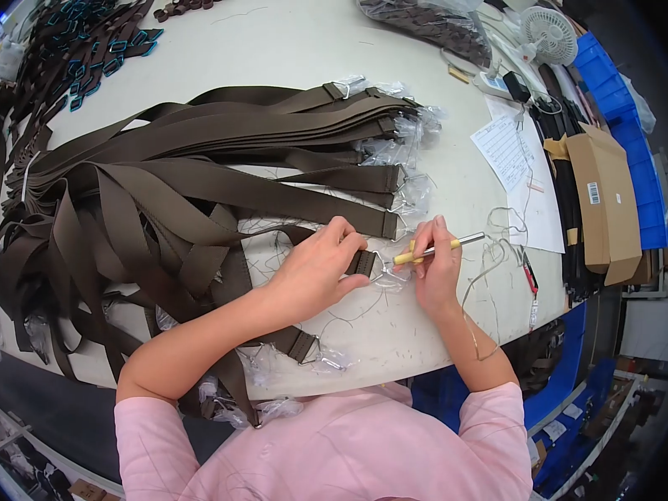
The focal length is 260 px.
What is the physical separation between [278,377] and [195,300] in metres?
0.149

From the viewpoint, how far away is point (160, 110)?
297 millimetres

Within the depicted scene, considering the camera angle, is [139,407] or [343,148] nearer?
[139,407]

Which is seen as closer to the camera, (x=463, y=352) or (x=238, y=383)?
(x=238, y=383)

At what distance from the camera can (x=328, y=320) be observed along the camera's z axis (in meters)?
0.334

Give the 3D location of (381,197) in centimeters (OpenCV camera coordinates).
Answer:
(6.9, -7.7, 36.2)

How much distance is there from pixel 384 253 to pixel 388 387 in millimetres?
274

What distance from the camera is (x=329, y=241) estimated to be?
0.282 m

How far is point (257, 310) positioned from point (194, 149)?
232mm

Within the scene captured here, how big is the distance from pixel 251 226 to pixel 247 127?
0.471ft

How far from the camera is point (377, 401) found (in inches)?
13.06

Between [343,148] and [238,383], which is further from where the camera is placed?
[343,148]

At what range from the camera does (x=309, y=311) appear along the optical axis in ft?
0.847

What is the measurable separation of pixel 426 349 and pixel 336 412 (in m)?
0.162

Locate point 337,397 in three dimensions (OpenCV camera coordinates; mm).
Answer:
(8, 219, 337)

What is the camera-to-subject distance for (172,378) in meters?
0.224

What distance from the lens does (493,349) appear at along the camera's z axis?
1.046 ft

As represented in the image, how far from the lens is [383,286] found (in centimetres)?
34.9

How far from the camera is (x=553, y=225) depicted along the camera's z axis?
0.459 m

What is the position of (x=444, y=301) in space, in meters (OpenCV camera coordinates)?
(0.139, 0.063, 0.298)

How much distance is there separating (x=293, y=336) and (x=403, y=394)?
0.299 m
